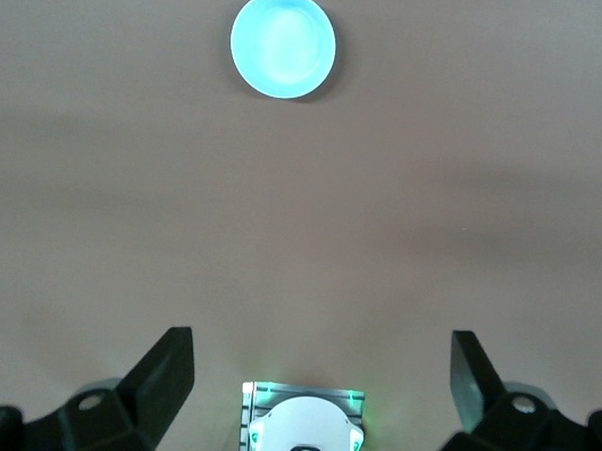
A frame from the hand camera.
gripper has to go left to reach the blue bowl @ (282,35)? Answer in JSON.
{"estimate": true}
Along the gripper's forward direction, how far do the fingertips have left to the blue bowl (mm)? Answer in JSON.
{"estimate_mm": 399}
